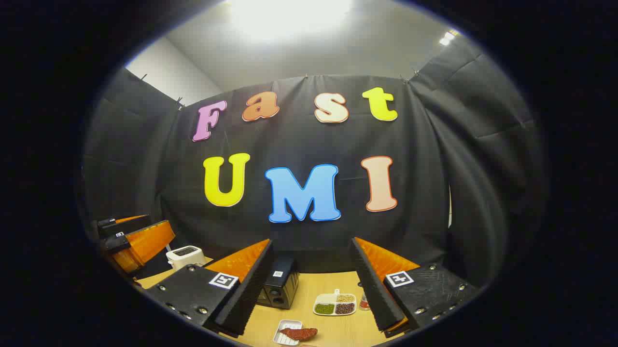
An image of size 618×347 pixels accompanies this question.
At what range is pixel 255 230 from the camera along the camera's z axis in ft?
2.232

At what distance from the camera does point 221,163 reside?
0.718 metres

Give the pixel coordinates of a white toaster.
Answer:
[185, 256]

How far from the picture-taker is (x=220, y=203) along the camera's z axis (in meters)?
0.687

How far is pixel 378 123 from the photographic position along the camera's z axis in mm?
724

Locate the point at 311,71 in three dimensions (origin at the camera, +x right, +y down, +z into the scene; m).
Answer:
(0.035, -1.663, 1.650)

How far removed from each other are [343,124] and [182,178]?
1011 mm

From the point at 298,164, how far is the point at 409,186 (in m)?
0.573

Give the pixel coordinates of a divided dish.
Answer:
[335, 304]

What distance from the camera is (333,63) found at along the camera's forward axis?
58.31 inches

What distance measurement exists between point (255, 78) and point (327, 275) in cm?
264.2

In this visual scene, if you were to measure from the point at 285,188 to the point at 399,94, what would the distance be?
0.977 metres

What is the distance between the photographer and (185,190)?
70.2 cm

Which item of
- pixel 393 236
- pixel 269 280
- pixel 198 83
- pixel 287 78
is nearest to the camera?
pixel 269 280

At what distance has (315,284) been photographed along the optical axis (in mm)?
549

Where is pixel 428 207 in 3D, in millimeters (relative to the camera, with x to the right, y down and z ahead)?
(617, 179, 600)

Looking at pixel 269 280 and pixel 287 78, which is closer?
pixel 269 280

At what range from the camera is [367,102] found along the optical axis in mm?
754

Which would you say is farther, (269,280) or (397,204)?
(397,204)

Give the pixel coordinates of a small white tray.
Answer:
(282, 337)
